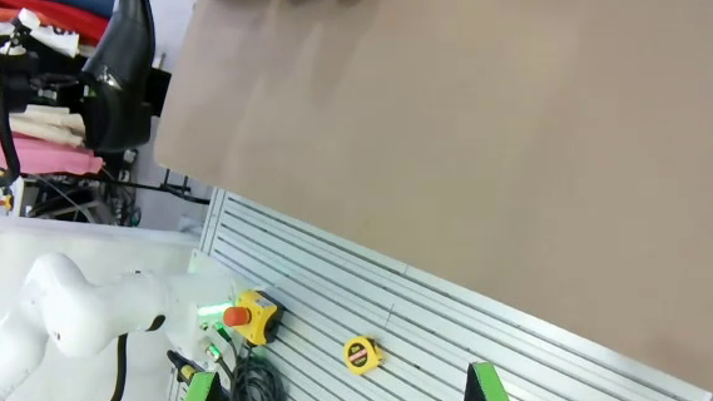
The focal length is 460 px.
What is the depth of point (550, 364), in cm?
54.3
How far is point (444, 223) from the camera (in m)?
0.507
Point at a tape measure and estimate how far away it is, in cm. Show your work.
Pixel: (360, 355)
Opposite edges: (354, 337), (370, 370)
Apparent size = sqrt((370 - 354)^2 + (370 - 337)^2) = 37 px
Actual size ≈ 5.8 cm
Depth = focal length * actual size / apparent size = 460 * 5.8 / 37 = 72.1 cm
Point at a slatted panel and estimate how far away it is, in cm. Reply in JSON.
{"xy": [436, 315], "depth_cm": 65.6}
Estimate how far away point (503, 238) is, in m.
0.463
